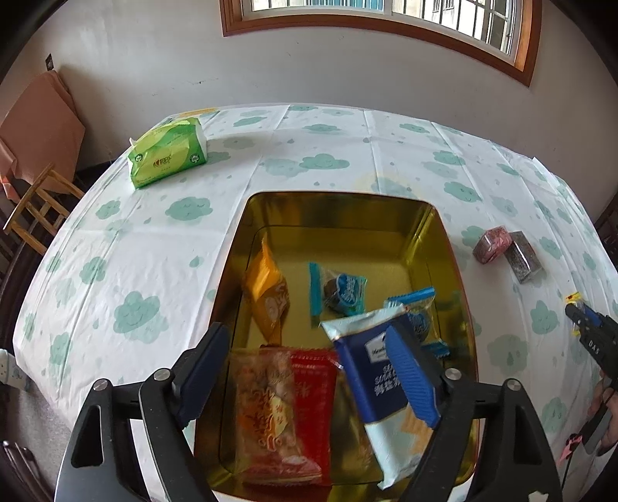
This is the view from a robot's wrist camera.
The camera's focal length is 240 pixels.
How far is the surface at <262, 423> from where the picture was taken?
0.118 meters

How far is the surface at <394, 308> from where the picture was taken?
0.153 meters

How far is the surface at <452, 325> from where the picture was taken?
0.156 meters

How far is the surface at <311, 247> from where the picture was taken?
0.232 meters

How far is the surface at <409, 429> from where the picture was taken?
0.109 meters

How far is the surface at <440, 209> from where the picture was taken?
0.265 meters

